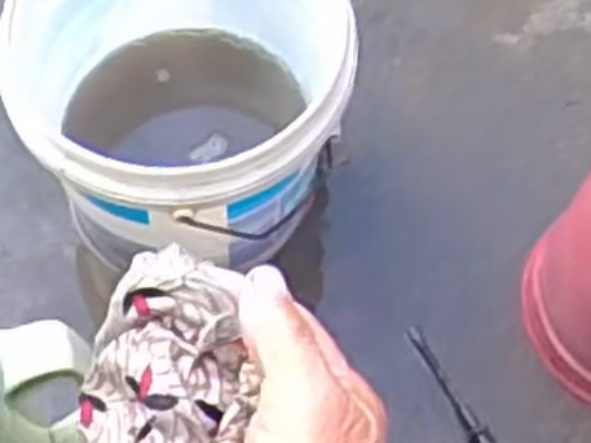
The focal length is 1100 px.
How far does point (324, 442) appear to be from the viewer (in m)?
0.312

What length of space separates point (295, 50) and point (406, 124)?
107mm

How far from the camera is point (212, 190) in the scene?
64.0cm

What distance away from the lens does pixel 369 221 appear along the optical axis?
81.7 cm

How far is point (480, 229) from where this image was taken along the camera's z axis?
2.642 ft

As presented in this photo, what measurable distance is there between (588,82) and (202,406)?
60.0 centimetres

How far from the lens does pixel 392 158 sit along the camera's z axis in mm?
827

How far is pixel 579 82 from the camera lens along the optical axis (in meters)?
0.874

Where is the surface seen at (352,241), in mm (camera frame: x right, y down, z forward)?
(42, 15, 818)

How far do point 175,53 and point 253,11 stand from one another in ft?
0.217

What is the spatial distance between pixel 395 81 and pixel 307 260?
0.158 metres

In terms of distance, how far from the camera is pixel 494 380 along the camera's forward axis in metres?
0.774

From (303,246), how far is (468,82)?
182 millimetres

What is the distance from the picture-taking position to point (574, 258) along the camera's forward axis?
2.259 feet

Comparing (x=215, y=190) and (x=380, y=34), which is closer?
(x=215, y=190)

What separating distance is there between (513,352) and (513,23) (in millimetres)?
277

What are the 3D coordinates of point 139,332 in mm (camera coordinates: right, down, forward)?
(-53, 38, 374)

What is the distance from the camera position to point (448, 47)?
0.882 metres

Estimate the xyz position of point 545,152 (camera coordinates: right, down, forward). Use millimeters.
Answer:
(183, -50, 835)
